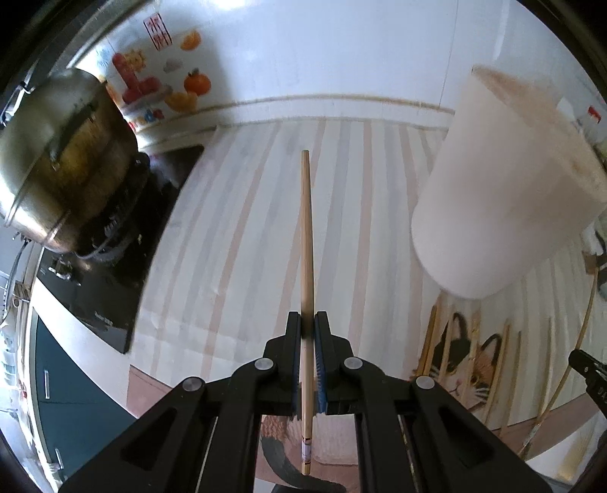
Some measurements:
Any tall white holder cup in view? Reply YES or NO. YES.
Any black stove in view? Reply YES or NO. YES.
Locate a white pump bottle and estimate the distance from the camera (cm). I can't see the white pump bottle here.
